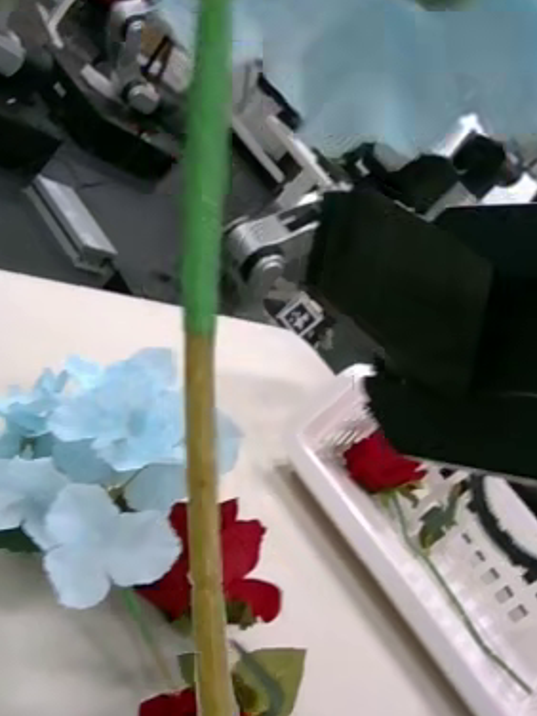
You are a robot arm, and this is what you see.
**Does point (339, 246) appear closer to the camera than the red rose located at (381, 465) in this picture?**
Yes

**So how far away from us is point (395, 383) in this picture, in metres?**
0.183 metres

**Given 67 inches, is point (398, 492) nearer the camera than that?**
Yes

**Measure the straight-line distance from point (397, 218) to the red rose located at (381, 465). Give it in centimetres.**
66.0 centimetres

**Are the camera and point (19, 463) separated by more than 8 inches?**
Yes

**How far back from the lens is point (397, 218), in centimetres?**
14.4 centimetres

